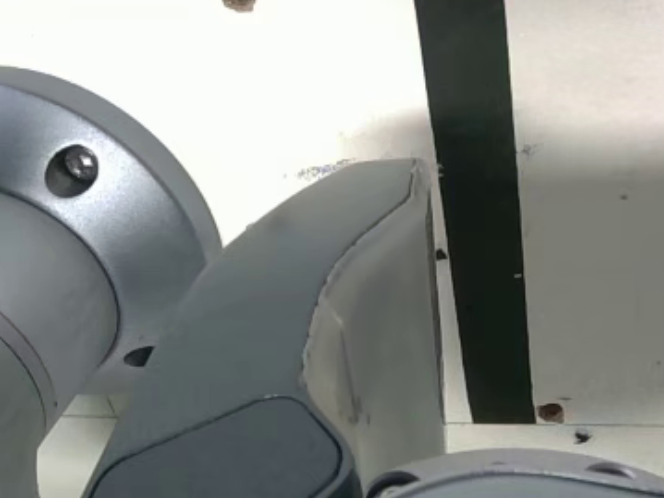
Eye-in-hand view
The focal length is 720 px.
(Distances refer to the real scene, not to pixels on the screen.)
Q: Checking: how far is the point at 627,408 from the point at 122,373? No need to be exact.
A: 6 inches
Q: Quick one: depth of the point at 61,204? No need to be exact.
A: 8 inches
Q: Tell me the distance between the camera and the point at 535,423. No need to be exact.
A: 9 inches
